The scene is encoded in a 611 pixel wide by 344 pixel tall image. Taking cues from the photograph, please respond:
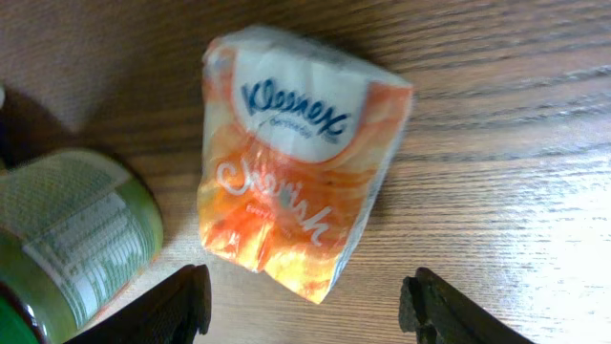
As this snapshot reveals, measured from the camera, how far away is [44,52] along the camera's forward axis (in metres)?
0.130

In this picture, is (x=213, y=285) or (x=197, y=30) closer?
(x=197, y=30)

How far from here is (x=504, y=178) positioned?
96 mm

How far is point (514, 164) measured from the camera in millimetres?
93

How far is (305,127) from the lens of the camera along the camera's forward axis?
7.9 cm

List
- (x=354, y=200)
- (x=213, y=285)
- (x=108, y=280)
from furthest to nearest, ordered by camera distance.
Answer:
1. (x=213, y=285)
2. (x=108, y=280)
3. (x=354, y=200)

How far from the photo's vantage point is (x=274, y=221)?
9.6 cm

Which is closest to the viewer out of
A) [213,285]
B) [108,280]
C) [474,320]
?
[474,320]

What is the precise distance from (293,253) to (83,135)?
0.118m

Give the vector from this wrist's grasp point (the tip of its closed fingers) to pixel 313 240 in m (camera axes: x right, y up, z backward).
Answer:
(0.004, 0.014, 0.000)

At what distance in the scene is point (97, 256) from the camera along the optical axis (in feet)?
0.377

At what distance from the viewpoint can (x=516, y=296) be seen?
112 mm

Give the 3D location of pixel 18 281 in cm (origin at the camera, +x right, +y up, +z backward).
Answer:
(-8.7, -3.4, -9.4)

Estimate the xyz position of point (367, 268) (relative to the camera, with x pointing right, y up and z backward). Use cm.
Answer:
(2.6, -4.0, -12.7)

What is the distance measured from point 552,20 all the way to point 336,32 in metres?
0.055

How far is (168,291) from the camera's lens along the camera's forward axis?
0.249 feet

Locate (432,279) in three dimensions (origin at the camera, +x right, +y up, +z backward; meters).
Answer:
(0.034, -0.028, -0.081)

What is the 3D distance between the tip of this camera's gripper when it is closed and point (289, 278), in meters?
0.011

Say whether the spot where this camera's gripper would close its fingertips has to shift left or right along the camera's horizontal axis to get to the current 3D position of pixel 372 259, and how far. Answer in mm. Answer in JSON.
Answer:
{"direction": "right", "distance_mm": 28}

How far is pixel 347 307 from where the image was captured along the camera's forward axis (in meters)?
0.140

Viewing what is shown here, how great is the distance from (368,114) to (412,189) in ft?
0.141

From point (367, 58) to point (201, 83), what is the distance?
0.196 feet

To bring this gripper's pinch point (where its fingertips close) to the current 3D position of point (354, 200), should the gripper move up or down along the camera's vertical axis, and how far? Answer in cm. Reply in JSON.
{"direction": "up", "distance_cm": 2.7}

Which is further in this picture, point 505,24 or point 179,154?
point 179,154

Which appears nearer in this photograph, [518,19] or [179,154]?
[518,19]

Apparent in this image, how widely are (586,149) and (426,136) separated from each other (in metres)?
0.043

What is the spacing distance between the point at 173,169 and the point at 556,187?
0.460 feet
